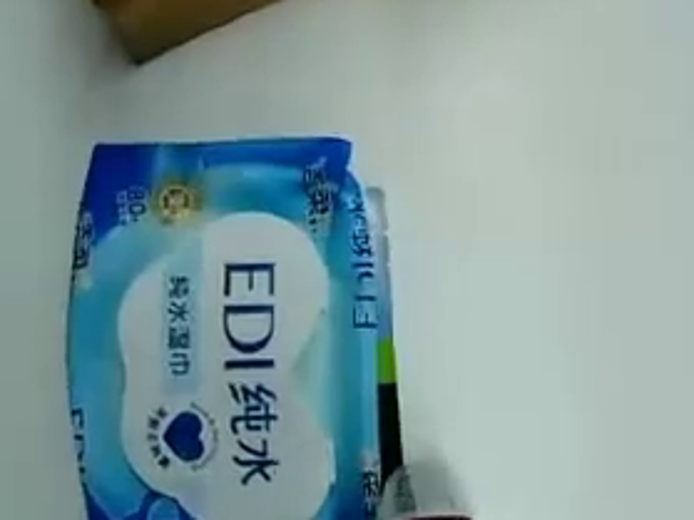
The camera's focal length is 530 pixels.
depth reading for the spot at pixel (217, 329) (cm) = 17.1
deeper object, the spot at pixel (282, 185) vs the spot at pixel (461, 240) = spot at pixel (461, 240)
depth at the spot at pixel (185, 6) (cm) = 22.5
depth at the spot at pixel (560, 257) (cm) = 21.7
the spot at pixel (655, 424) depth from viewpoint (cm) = 19.6
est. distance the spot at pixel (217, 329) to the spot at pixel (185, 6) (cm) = 16.0
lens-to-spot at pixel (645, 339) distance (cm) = 20.6
